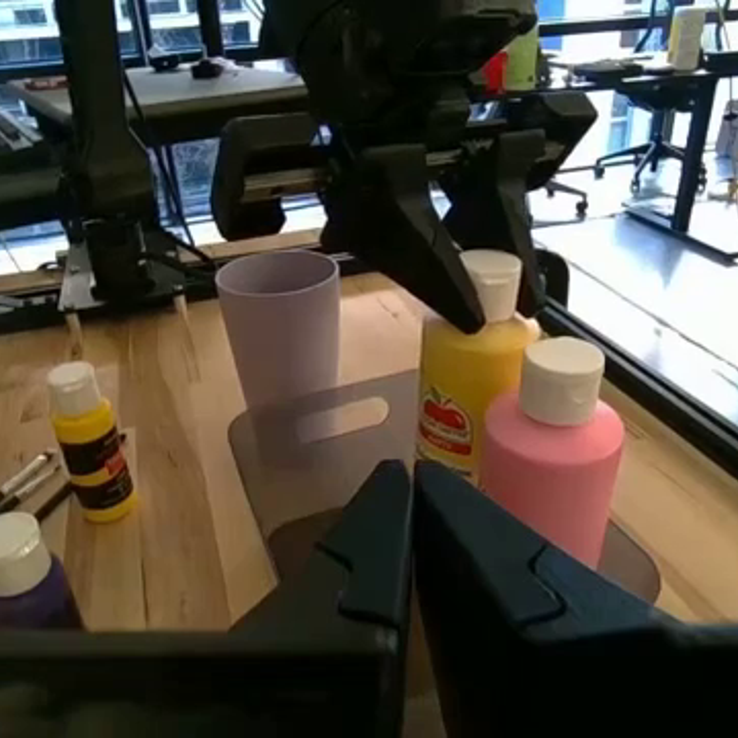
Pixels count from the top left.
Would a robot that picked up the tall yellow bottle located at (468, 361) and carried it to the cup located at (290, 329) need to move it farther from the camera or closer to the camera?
Farther
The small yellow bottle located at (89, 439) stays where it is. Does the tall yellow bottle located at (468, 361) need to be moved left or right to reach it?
Left
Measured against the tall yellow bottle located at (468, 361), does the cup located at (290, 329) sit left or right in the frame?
Left
